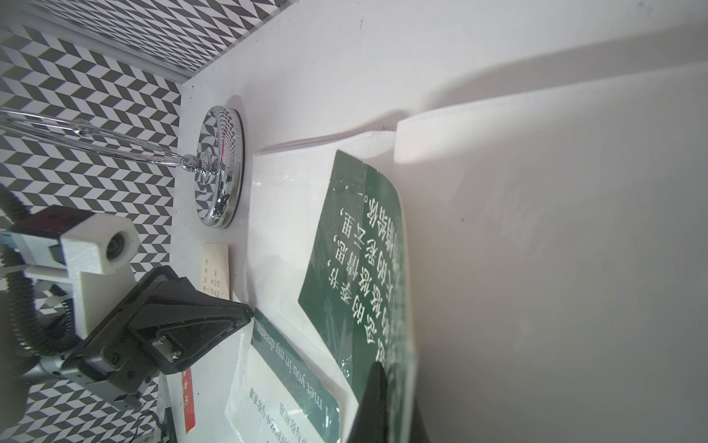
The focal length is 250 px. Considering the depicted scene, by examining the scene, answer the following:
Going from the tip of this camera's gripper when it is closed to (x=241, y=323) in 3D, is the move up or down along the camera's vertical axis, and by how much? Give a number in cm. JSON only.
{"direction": "down", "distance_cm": 3.3}

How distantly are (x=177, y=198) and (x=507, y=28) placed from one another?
0.74 meters

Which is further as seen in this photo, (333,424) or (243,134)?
(243,134)

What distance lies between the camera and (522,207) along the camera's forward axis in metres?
0.09

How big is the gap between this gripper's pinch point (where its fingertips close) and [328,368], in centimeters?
6.5

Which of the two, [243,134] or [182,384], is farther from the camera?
[182,384]

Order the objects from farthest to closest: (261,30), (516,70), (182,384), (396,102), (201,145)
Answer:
(182,384) > (201,145) > (261,30) > (396,102) > (516,70)

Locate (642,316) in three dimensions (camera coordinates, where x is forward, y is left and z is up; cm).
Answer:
(6.6, -7.5, -2.2)

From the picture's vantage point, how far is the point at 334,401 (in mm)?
143

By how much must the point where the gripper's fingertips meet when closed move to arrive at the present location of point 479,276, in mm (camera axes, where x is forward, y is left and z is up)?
(1, -40, 33)

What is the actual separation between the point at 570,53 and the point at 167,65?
76.2 cm

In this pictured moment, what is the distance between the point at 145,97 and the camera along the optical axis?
0.59m

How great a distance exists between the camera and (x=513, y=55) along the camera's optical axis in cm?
9.4

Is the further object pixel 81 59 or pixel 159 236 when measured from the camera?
pixel 159 236

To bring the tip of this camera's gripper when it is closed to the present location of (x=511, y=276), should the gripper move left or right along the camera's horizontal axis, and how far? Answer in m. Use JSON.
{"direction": "right", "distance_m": 0.048}

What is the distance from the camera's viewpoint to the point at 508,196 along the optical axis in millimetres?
89

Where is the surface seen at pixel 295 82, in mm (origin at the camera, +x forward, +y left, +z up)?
(219, 59, 119)

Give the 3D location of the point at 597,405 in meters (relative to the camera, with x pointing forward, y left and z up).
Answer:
(0.072, -0.068, -0.048)

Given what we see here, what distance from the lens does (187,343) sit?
0.726ft

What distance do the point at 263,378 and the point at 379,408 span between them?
0.18 meters

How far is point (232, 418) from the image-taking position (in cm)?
25.9

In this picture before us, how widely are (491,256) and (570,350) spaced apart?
0.111 feet

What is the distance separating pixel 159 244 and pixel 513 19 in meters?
0.84

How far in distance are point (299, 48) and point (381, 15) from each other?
104mm

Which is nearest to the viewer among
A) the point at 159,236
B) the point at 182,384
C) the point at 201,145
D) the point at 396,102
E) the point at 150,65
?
the point at 396,102

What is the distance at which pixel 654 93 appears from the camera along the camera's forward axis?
0.222ft

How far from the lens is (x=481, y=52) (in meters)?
0.10
